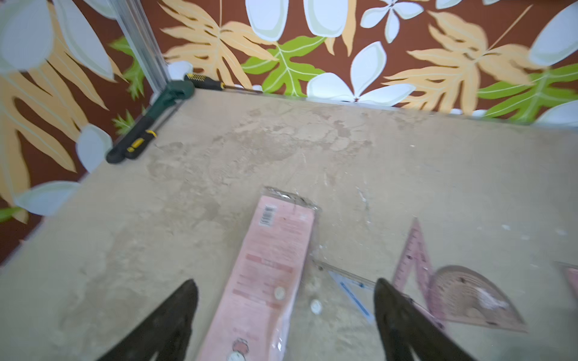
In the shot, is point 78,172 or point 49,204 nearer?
point 49,204

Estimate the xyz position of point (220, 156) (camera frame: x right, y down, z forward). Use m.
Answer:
(-0.114, -0.033, 0.345)

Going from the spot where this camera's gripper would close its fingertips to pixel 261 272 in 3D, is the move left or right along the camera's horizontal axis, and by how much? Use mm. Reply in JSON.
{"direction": "left", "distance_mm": 30}

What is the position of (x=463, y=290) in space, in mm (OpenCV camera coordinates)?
(204, 122, 233)

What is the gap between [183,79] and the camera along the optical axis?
477 mm

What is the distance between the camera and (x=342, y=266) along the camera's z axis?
9.66 inches

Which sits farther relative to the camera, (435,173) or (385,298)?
(435,173)

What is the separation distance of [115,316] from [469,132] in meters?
0.607

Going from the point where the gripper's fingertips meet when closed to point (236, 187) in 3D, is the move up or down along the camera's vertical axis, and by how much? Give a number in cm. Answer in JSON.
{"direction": "up", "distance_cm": 3.6}

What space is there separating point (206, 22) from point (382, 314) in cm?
51.0

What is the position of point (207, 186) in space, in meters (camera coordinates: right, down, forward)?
(-0.121, 0.013, 0.310)

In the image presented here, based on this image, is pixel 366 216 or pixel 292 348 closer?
pixel 292 348

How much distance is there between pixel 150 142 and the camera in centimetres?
36.4

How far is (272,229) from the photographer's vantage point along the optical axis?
26.7 centimetres

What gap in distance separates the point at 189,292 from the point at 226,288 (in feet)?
0.519

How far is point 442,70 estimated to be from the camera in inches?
15.74

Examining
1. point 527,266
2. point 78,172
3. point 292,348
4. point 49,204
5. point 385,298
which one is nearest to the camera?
point 385,298

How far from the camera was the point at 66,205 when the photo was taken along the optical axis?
291 millimetres

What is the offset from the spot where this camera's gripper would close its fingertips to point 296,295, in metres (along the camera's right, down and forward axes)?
(0.011, 0.073, 0.131)

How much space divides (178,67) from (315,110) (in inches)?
13.50

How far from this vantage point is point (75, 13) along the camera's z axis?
0.323 meters

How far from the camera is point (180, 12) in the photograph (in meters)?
0.397

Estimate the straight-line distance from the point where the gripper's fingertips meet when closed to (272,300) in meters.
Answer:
0.148

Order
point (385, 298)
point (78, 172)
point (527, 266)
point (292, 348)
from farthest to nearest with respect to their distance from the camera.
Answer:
point (78, 172), point (527, 266), point (292, 348), point (385, 298)

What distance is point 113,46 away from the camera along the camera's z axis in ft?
1.275

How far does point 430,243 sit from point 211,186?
1.032 ft

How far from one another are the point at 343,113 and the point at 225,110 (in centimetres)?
24.3
